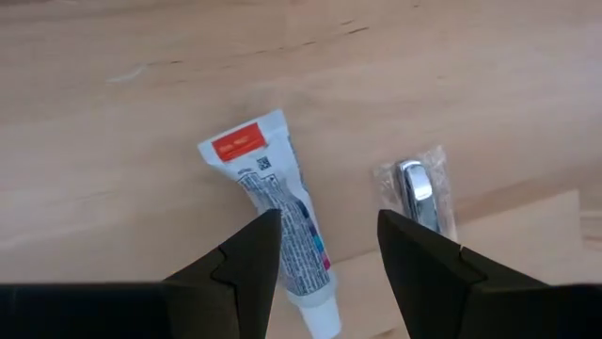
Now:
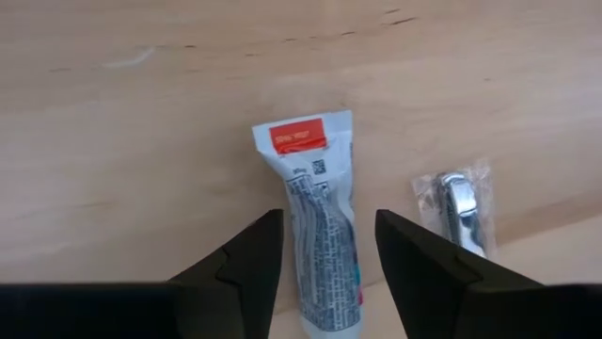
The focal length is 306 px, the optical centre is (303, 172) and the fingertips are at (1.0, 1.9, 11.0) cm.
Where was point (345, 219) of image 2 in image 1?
[297, 202]
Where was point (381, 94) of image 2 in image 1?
[340, 94]
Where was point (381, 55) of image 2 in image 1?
[339, 60]
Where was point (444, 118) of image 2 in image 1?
[399, 111]
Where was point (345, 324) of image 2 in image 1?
[316, 287]
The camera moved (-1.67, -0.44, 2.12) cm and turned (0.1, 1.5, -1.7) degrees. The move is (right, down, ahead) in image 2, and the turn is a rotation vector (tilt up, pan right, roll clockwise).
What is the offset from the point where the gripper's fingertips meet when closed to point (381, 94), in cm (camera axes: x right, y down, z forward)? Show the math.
In image 1: (340, 94)
Lens distortion: small
Corrected for the turn = (340, 94) rotated by (-0.1, -1.5, 1.7) degrees = (334, 96)
Disparity in x = 334 - 381 = -47 px
Pixels from centre = 334 - 303 = 31 px
Depth = (focal length · move right - pixels from centre · move ahead) / disparity = (306 · (-1.67) - 31 · 2.12) / (-47) = (-511.02 - 65.72) / (-47) = -576.74 / (-47) = 12.3 cm
Right of the camera = (x - centre x) · depth / focal length = (381 - 303) · 12.3 / 306 = 3.1 cm
Down from the camera = (y - centre y) · depth / focal length = (94 - 172) · 12.3 / 306 = -3.1 cm
Offset = (right, down, depth) - fingertips = (3.1, -3.1, 12.3) - (1.0, 1.9, 11.0) = (2.1, -5.0, 1.3) cm
Would the fingertips close on that exact spot? no
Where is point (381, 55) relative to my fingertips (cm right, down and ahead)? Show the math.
In image 1: (339, 60)
Lens distortion: small
Corrected for the turn = (339, 60) rotated by (-0.1, -1.5, 1.7) degrees = (334, 62)
Disparity in x = 334 - 381 = -47 px
Pixels from centre = 334 - 303 = 31 px
Depth = (focal length · move right - pixels from centre · move ahead) / disparity = (306 · (-1.67) - 31 · 2.12) / (-47) = (-511.02 - 65.72) / (-47) = -576.74 / (-47) = 12.3 cm
Right of the camera = (x - centre x) · depth / focal length = (381 - 303) · 12.3 / 306 = 3.1 cm
Down from the camera = (y - centre y) · depth / focal length = (55 - 172) · 12.3 / 306 = -4.7 cm
Offset = (right, down, depth) - fingertips = (3.1, -4.7, 12.3) - (1.0, 1.9, 11.0) = (2.1, -6.6, 1.3) cm
Would the fingertips close on that exact spot? no
